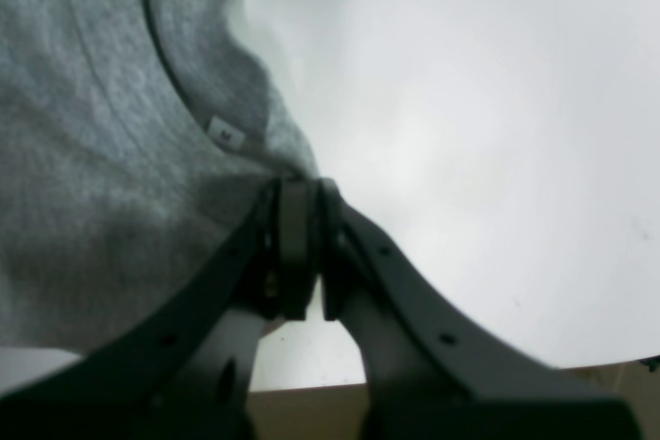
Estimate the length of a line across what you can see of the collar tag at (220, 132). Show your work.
True span ≈ 1.4 cm
Edges: (209, 125), (242, 145)
Span in pixels = √((242 − 209)² + (145 − 125)²) = 39 px
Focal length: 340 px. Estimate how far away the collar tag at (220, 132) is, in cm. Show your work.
Distance from the camera = focal length × true span ÷ span in pixels = 340 × 1.4 ÷ 39 = 12.2 cm
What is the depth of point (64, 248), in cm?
12.0
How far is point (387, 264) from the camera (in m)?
0.078
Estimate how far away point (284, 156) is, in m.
0.122
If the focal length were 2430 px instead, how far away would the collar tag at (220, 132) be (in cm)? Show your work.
Distance from the camera = focal length × true span ÷ span in pixels = 2430 × 1.4 ÷ 39 = 87.2 cm
